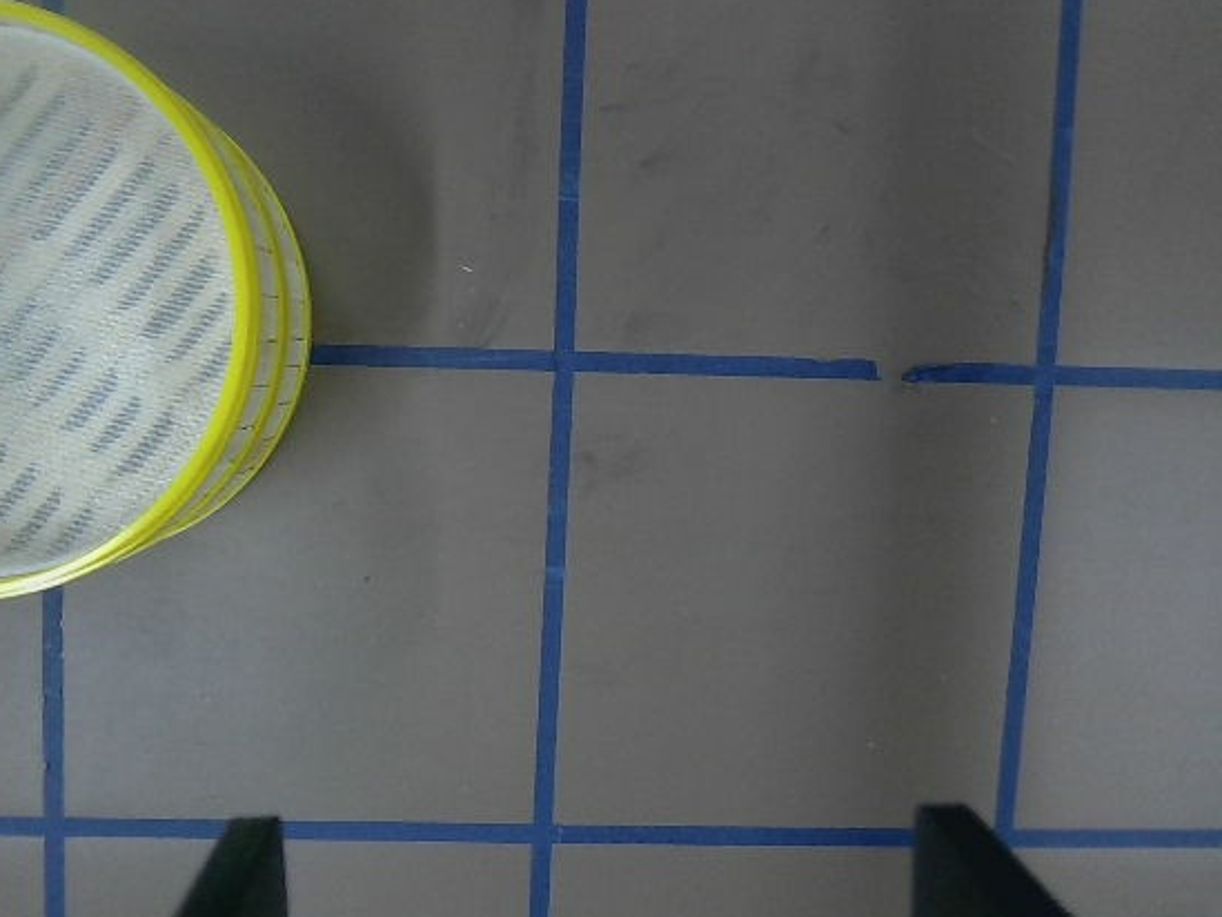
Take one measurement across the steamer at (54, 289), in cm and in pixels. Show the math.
Real size ~ 20.1 cm
Edge pixels: (54, 14), (54, 586)
Apparent size = 586 - 14 = 572 px
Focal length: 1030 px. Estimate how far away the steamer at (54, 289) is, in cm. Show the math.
Distance from the camera = focal length * real size / apparent size = 1030 * 20.1 / 572 = 36.2 cm
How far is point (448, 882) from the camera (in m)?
0.522
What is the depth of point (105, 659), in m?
0.504
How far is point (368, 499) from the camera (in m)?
0.499
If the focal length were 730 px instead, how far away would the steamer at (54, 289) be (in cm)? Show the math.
Distance from the camera = focal length * real size / apparent size = 730 * 20.1 / 572 = 25.7 cm
